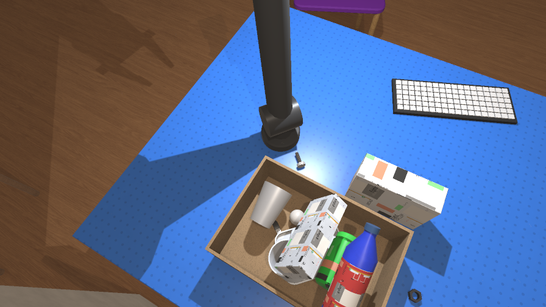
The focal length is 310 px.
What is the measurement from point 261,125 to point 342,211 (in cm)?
40.0

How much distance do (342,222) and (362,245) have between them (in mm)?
198

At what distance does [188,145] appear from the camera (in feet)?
3.02

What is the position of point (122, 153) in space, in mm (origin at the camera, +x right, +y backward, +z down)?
(-817, -1677, 2)

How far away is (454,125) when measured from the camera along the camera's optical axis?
92.9cm

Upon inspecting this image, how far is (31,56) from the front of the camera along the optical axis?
200.7 centimetres

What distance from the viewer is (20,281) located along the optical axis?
1.40m

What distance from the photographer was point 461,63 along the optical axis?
1887mm

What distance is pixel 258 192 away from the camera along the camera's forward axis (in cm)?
84.9

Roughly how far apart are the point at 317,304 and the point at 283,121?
1.480 ft

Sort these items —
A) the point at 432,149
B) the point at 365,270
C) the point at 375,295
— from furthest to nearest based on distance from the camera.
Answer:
1. the point at 432,149
2. the point at 375,295
3. the point at 365,270

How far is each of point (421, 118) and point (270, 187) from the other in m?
0.54

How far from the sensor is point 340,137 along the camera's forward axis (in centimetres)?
92.0

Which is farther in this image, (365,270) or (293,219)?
(293,219)

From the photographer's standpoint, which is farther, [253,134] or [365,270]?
[253,134]

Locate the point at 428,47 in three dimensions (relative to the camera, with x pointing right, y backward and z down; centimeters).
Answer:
(98.5, -195.0, -66.9)

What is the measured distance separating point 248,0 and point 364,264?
2087mm

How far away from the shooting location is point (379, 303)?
0.64 meters

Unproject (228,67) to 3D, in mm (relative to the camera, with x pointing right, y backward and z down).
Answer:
(-153, -1051, -294)

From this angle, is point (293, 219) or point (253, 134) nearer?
point (293, 219)

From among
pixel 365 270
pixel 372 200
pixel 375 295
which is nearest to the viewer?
pixel 365 270

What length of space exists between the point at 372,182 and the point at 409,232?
13.5 centimetres

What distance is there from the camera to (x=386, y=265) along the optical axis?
73.6 cm
